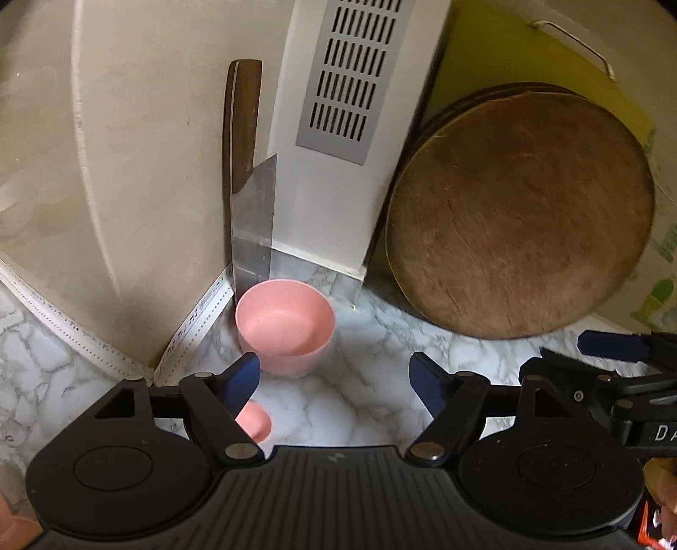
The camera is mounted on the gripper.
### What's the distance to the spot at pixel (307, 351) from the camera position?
38.5 cm.

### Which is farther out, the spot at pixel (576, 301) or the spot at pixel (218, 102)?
The spot at pixel (576, 301).

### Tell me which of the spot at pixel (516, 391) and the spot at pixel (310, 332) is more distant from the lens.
The spot at pixel (310, 332).

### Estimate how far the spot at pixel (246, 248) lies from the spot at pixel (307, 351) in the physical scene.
14.5 cm.

